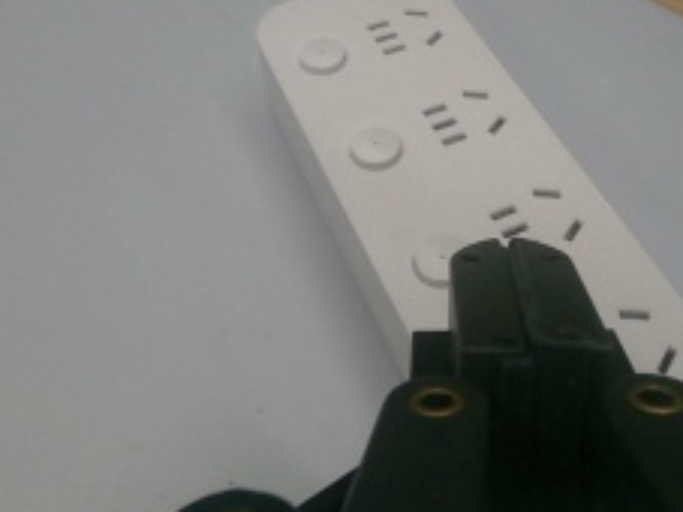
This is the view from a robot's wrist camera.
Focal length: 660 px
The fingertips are 78 millimeters off the table.
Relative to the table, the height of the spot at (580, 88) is 0 millimeters.
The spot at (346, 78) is 32 millimeters above the table.
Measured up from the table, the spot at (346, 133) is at 32 millimeters.
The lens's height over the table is 177 millimeters.
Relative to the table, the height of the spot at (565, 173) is 33 millimeters.
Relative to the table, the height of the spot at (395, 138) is 34 millimeters.
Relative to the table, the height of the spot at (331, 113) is 32 millimeters.
